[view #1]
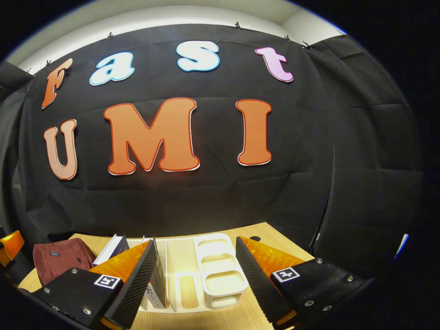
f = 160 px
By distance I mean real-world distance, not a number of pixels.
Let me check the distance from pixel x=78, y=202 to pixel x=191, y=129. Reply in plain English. Best guess: 626 millimeters.
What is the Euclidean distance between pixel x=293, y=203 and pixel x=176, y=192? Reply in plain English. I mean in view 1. It's about 636 millimeters.
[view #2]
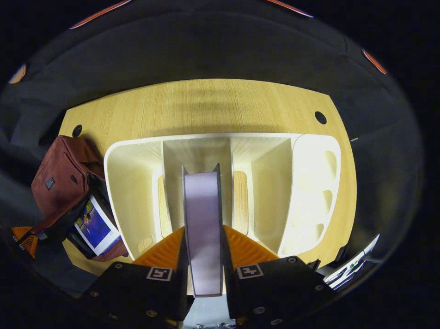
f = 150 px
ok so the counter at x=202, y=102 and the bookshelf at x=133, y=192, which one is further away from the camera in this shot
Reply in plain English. the counter
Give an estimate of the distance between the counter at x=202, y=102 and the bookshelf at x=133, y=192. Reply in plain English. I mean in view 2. 315 millimeters or so.
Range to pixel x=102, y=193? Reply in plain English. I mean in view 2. Its depth is about 259 millimeters.
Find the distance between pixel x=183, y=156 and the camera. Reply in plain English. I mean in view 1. I'd say 576 millimeters.
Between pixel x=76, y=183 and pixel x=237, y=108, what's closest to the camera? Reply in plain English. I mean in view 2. Pixel x=76, y=183, I think.
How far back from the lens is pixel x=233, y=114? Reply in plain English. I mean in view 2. Looks like 386 millimeters.
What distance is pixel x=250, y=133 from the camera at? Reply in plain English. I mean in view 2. Roughly 174 millimeters.
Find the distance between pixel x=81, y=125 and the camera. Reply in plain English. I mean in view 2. Maybe 327 millimeters.
